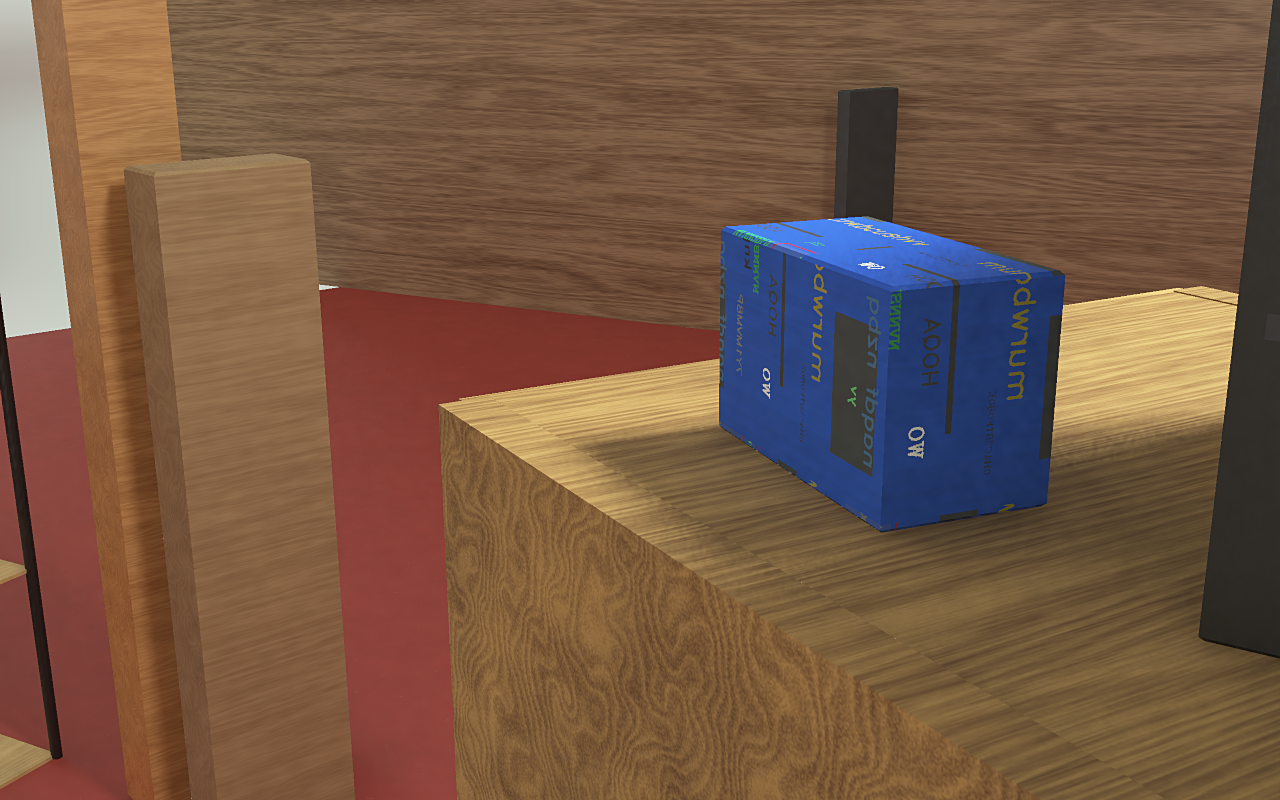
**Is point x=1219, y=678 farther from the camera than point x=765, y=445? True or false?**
False.

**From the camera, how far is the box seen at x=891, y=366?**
Approximately 9.8 inches.

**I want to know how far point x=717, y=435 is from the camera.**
Approximately 12.4 inches.

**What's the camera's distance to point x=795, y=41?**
Approximately 166.1 inches.

